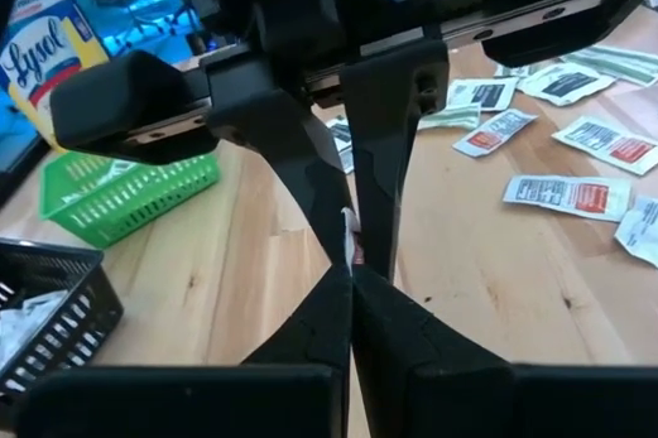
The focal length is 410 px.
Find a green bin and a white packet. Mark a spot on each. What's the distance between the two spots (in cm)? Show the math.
Green bin: pixel (106, 193), depth: about 33.3 cm
White packet: pixel (634, 153), depth: about 25.6 cm
Gap in the image plane: about 37.3 cm
Depth gap = 33.3 - 25.6 = 7.7 cm
Distance = sqrt(gap in the image plane^2 + depth gap^2) = sqrt(37.3^2 + 7.7^2) = 38.1 cm
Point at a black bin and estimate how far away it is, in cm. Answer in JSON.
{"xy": [5, 272], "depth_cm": 33.7}
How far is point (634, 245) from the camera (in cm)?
21.0
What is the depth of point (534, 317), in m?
0.20
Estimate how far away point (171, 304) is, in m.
0.29
